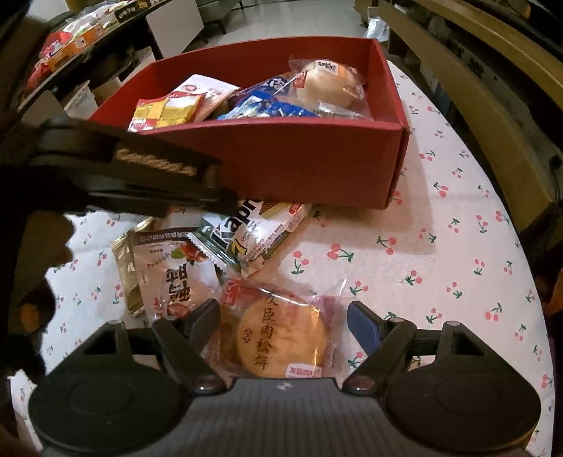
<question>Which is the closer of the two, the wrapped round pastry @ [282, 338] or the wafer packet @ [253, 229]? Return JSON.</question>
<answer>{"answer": "wrapped round pastry"}</answer>
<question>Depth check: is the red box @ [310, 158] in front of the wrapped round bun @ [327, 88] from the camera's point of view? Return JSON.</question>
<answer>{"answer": true}</answer>
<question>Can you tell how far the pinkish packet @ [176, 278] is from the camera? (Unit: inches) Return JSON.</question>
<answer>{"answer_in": 6.7}</answer>
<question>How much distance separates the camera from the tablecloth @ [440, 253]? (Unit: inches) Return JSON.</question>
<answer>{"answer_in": 6.7}</answer>
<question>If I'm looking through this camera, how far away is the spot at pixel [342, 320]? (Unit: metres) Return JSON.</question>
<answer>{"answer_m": 0.160}</answer>
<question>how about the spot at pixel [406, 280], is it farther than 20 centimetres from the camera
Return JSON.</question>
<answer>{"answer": false}</answer>
